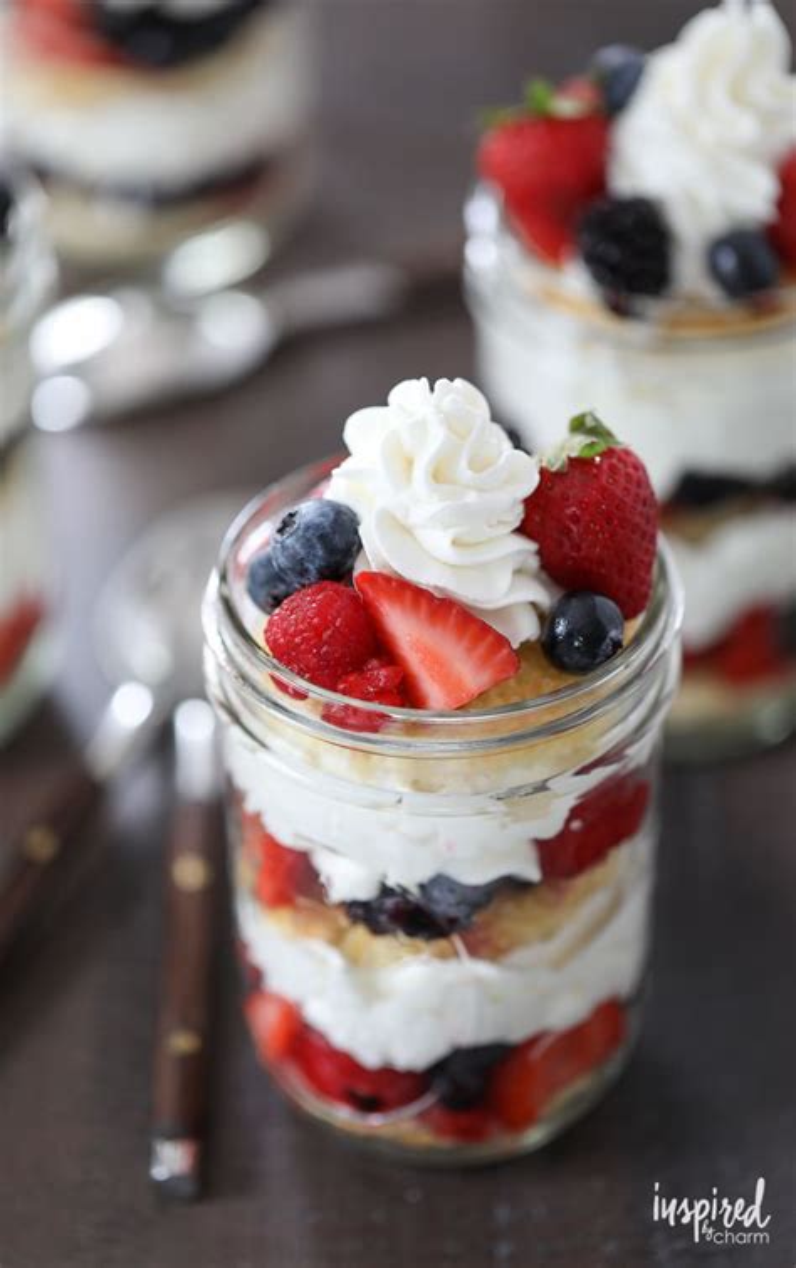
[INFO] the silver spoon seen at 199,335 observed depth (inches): 27.5
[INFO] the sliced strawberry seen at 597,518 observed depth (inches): 17.5
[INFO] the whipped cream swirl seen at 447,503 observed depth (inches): 17.3
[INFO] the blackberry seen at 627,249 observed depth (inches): 20.6
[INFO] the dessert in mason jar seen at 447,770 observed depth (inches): 17.2
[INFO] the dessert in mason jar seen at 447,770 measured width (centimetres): 7.1
